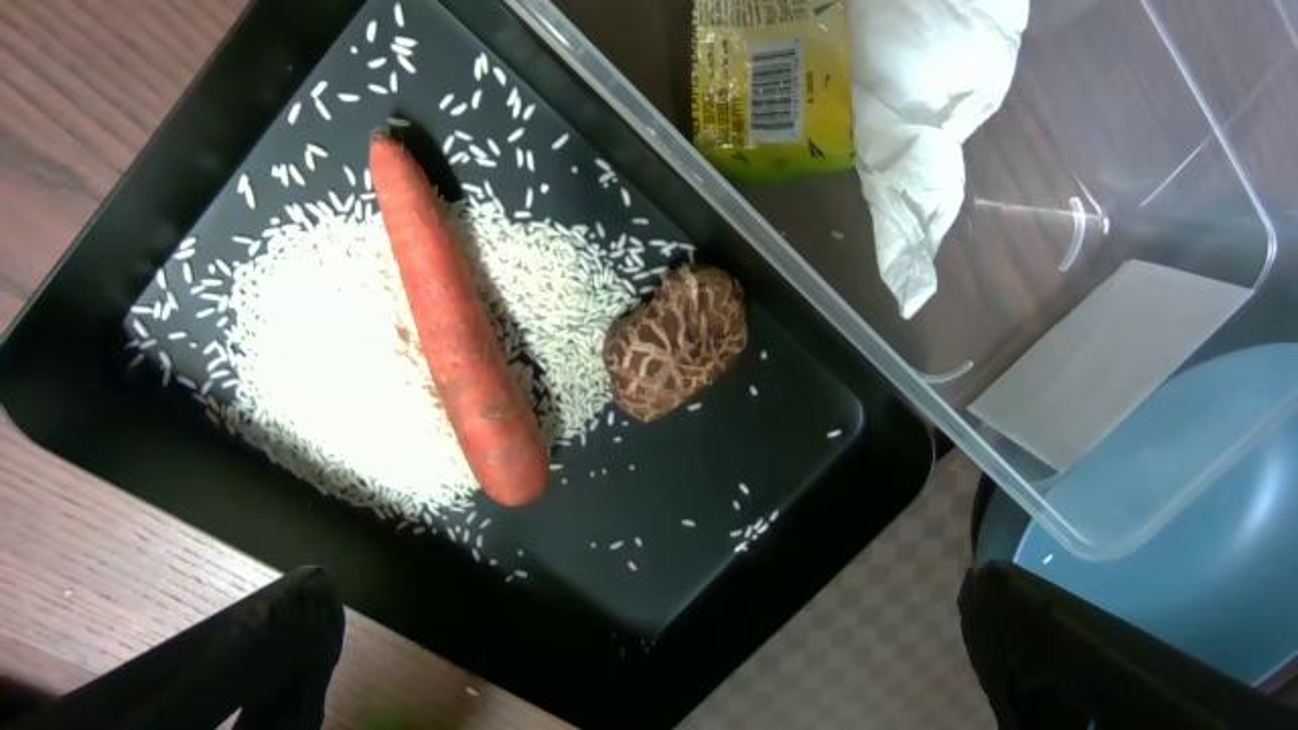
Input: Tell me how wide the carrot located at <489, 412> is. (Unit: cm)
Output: approx. 2.3 centimeters
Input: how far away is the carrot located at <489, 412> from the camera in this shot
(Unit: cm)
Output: approx. 22.8 centimeters
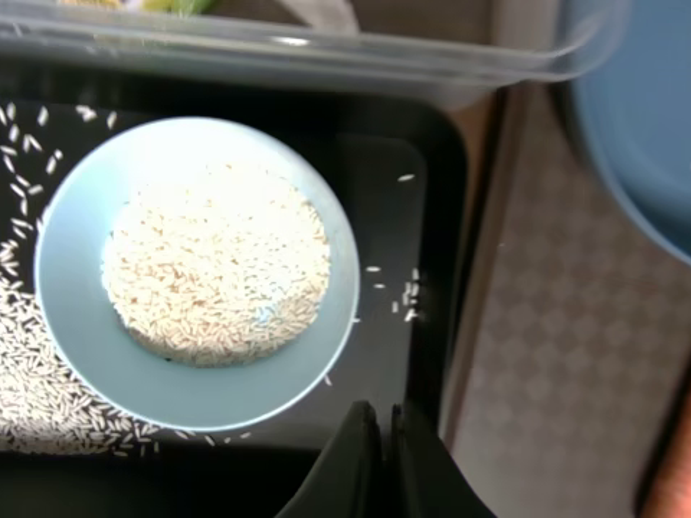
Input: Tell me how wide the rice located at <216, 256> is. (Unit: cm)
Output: approx. 9.6 centimeters
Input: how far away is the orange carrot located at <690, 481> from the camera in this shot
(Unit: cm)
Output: approx. 23.7 centimeters
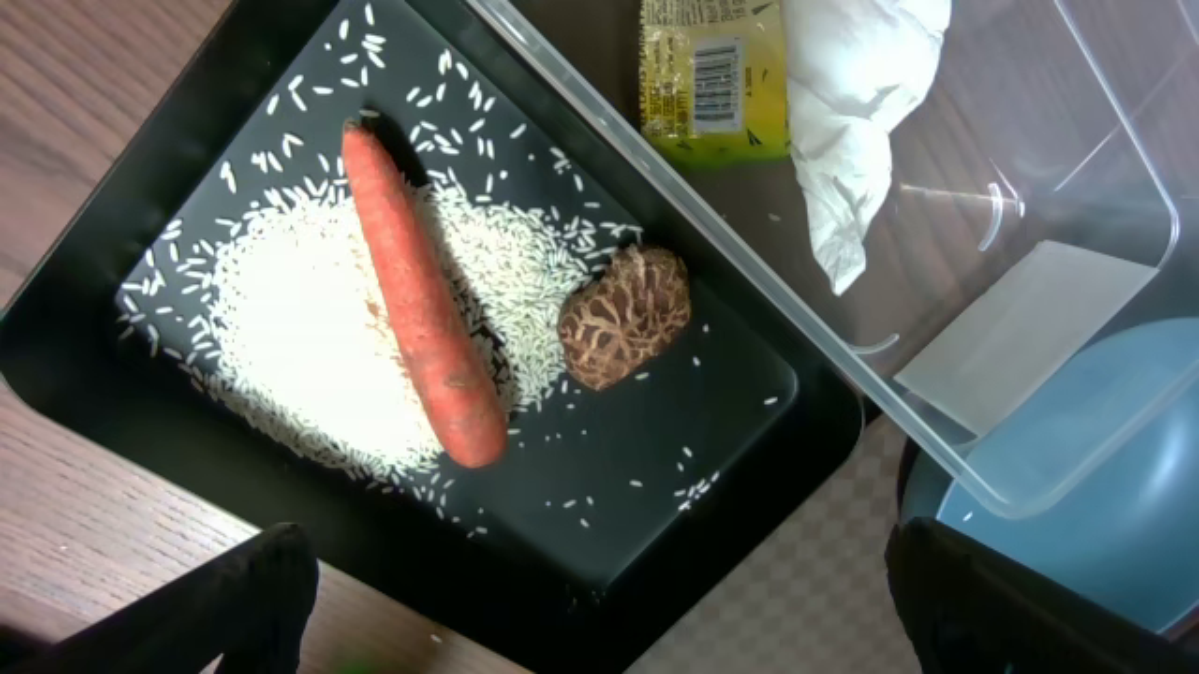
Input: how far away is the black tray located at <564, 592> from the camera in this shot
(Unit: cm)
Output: approx. 30.8 centimeters
